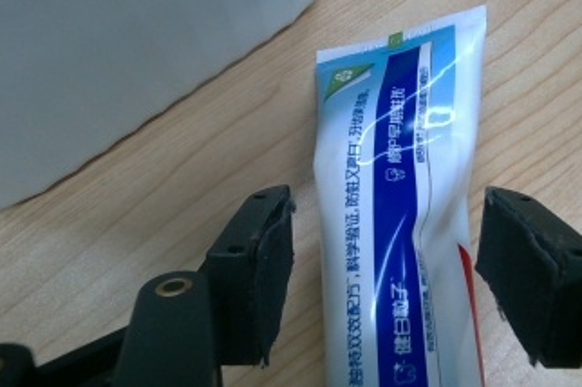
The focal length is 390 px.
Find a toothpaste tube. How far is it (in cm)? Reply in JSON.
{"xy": [398, 82], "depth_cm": 11.6}
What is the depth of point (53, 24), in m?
0.083
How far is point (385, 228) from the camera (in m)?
0.095
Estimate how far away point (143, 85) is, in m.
0.115
